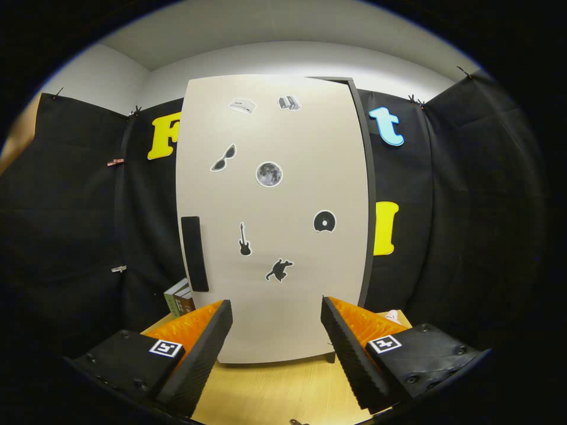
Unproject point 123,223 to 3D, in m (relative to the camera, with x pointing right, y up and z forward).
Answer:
(-0.876, -0.057, 0.792)

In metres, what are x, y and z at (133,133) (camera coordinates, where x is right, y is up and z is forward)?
(-0.876, 0.553, 0.791)

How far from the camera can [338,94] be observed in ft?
1.15

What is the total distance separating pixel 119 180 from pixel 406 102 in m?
1.79

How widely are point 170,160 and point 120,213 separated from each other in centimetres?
44.5

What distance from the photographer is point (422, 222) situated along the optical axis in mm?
857

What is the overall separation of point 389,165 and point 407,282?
74.3cm

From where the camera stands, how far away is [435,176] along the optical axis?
0.83 metres

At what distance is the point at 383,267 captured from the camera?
881mm

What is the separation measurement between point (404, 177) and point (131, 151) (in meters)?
1.51

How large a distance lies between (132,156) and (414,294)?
6.145ft

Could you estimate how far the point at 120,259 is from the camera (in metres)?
0.77

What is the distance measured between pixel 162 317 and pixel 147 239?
559 mm

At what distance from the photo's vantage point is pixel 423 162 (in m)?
0.84

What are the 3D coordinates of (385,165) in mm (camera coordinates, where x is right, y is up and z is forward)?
(520, 278, 866)

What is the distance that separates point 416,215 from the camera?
85.9 cm

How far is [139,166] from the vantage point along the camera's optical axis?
0.81m

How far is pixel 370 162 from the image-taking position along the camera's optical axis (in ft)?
1.17
